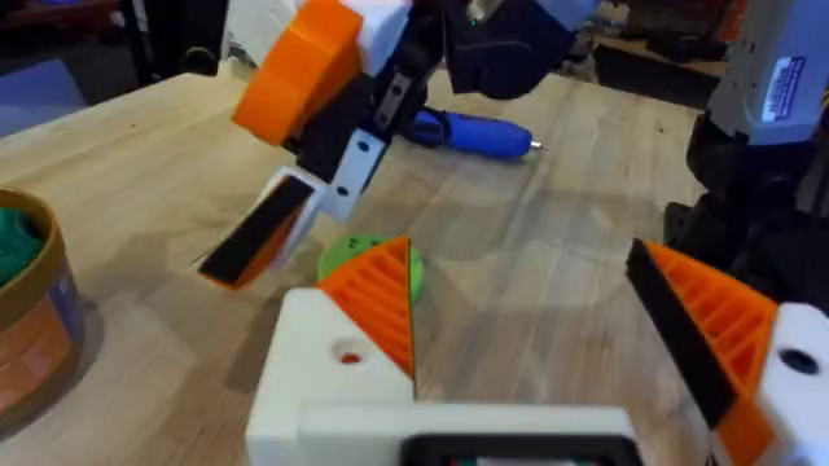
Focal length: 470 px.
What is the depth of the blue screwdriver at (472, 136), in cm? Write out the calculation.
True span: about 4.3 cm
Edges: (470, 152), (476, 117)
Apparent span = sqrt((476 - 470)^2 + (152 - 117)^2) = 36 px
Depth = focal length * true span / apparent span = 470 * 4.3 / 36 = 56.1 cm
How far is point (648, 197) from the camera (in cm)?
58.0
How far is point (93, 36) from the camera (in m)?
3.142
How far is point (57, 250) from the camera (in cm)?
26.5
